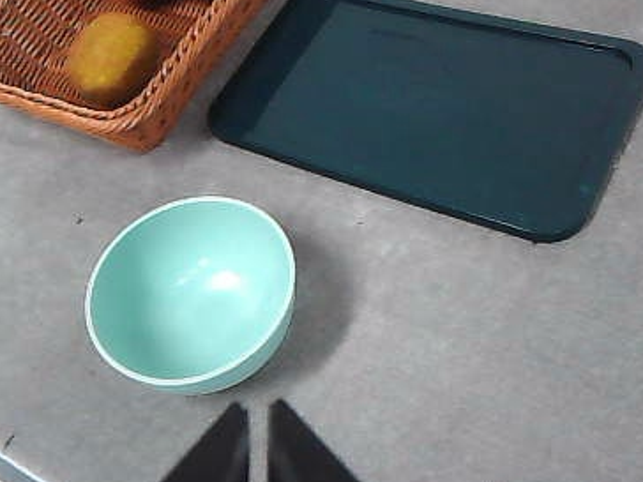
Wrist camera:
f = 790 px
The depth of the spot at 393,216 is 50.2 centimetres.
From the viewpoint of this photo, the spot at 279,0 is 63.5 centimetres away.
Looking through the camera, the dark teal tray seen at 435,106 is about 54.1 centimetres away.
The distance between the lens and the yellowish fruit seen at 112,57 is 55.2 centimetres.
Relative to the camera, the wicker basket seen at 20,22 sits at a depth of 60.8 centimetres.
